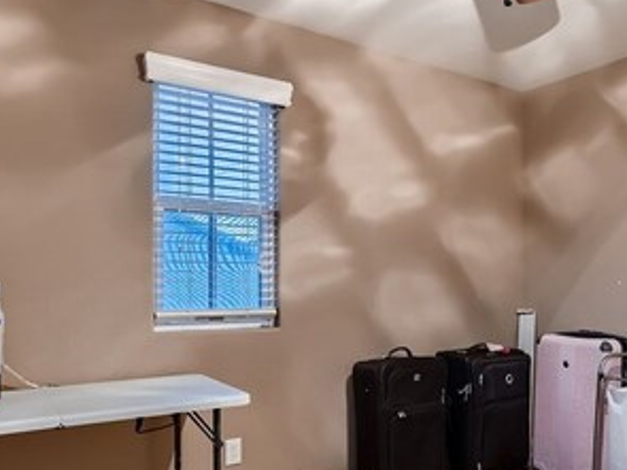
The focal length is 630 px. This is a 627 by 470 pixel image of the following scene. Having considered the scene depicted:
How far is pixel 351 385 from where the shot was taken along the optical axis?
3305 millimetres

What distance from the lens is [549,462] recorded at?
3.25m

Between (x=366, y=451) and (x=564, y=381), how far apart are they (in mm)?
1152

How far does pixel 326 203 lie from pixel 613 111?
172cm

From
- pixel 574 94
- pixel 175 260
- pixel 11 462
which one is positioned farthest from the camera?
pixel 574 94

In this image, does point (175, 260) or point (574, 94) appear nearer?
point (175, 260)

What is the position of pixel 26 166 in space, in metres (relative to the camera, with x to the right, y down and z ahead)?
(-1.09, -0.25, 2.71)

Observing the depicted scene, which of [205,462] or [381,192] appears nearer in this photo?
[205,462]

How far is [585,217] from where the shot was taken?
3.57 m

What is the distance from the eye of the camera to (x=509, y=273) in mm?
3952

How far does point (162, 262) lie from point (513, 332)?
2.23 m

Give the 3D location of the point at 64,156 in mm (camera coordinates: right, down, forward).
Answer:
(-976, -302, 2787)

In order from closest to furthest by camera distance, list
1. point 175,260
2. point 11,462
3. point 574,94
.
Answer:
point 11,462
point 175,260
point 574,94

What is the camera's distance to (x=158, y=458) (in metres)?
2.84

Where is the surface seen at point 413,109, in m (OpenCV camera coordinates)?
(0.59, -0.71, 3.66)

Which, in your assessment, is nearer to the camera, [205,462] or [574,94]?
[205,462]

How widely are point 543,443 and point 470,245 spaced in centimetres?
125

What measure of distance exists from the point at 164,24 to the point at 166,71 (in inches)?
9.0

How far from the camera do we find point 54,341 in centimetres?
269

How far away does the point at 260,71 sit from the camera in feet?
10.6

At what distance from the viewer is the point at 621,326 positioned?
330 centimetres

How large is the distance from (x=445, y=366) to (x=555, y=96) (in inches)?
74.1

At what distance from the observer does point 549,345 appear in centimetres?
336
